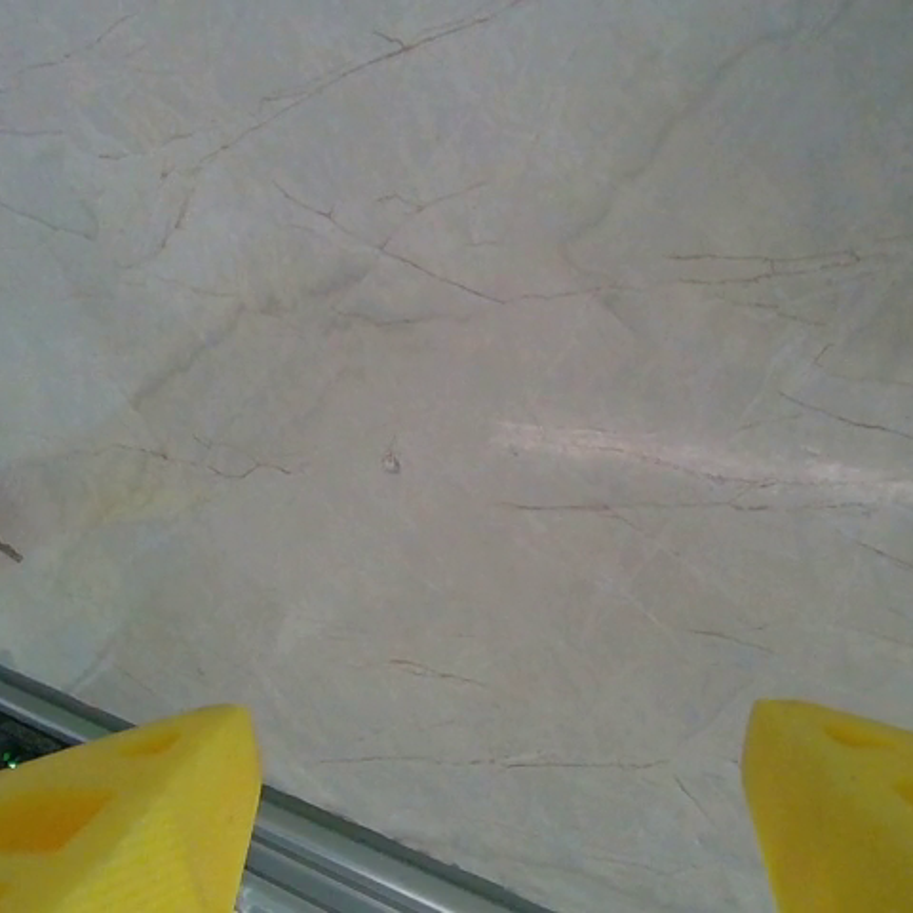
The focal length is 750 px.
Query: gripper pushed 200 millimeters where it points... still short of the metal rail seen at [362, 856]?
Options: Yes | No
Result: No
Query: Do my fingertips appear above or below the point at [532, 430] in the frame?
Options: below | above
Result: below
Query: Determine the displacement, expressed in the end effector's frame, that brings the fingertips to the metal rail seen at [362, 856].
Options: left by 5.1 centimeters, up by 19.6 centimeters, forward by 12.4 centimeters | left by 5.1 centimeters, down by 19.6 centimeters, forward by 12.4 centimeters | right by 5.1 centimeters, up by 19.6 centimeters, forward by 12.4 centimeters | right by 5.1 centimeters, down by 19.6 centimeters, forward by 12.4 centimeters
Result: left by 5.1 centimeters, down by 19.6 centimeters, forward by 12.4 centimeters
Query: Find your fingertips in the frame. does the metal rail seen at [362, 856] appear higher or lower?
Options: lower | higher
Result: lower
